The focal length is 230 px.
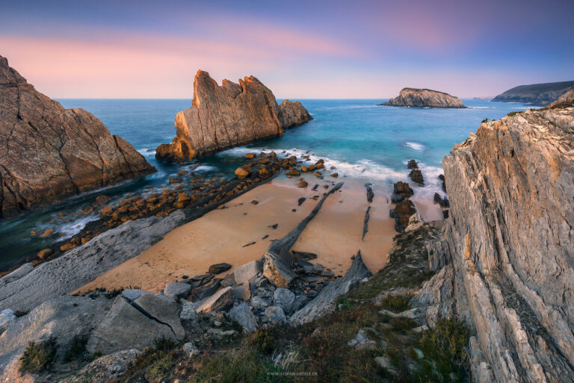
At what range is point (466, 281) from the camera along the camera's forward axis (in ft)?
24.9

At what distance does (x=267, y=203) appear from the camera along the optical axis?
88.1 feet

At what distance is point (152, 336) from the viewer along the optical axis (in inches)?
299

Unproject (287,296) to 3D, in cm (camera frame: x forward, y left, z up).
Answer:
(1235, -2, -575)

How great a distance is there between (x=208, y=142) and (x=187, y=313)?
4484 centimetres

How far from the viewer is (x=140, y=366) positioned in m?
6.16

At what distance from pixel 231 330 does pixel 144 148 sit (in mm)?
58180

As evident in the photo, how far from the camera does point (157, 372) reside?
5777 millimetres

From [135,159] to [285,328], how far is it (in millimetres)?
37358

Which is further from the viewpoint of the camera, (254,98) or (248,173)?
(254,98)

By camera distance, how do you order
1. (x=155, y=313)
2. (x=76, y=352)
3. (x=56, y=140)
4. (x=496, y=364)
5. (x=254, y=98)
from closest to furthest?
(x=496, y=364), (x=76, y=352), (x=155, y=313), (x=56, y=140), (x=254, y=98)

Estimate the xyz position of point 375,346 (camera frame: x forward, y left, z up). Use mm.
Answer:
(6465, -2531, -4422)

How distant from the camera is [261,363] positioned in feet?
19.1

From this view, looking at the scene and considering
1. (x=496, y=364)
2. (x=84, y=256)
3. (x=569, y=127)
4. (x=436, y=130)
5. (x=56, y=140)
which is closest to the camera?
(x=496, y=364)

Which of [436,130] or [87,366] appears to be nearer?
[87,366]

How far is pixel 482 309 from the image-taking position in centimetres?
593

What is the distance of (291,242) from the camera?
18.7 m

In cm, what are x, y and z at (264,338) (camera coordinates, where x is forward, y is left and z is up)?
(726, 73, -473)

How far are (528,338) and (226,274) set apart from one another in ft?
47.5

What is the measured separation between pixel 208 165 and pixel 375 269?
118ft

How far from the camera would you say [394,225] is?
21.6 meters

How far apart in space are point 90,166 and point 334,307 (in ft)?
118

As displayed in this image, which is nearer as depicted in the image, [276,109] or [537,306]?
[537,306]
